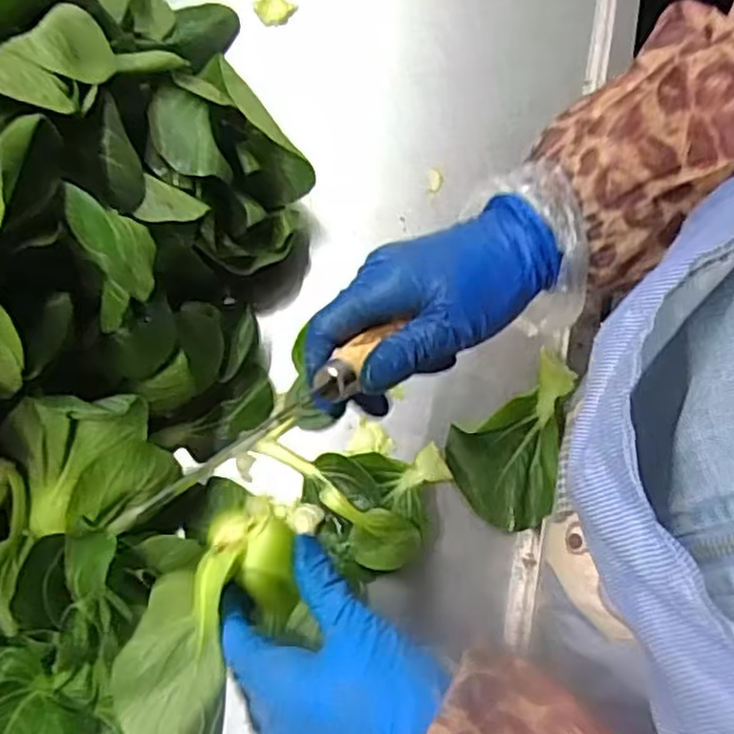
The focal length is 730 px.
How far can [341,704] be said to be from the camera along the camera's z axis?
0.28m

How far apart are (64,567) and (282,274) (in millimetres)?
232

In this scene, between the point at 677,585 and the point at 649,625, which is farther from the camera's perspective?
the point at 649,625

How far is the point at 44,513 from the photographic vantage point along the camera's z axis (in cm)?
40.4

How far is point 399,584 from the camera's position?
1.488 feet

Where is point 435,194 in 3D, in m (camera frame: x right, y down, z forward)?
(0.049, -0.125, 0.534)

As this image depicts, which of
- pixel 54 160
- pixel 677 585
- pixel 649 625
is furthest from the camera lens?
pixel 54 160

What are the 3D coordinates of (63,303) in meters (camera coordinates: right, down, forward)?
(-0.155, -0.032, 0.370)

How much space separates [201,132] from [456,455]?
0.26 m

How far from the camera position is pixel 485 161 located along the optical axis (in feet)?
1.75

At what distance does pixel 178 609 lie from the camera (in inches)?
14.27

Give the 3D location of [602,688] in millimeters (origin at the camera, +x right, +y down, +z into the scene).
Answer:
(114, 156, 353)

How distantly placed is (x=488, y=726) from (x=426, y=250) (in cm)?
19.9

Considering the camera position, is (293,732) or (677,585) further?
(293,732)

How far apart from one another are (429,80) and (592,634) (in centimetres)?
40.5

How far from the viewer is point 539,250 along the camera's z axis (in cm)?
34.0

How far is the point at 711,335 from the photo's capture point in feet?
0.75

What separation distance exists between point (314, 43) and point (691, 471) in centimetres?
46.0

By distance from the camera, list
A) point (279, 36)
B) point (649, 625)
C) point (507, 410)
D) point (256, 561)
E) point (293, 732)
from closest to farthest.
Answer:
point (649, 625), point (293, 732), point (256, 561), point (507, 410), point (279, 36)

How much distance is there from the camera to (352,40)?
565mm

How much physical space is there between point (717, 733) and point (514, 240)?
0.701 feet

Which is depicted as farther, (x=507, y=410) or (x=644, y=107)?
(x=507, y=410)

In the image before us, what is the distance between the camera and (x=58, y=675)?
37.9 cm
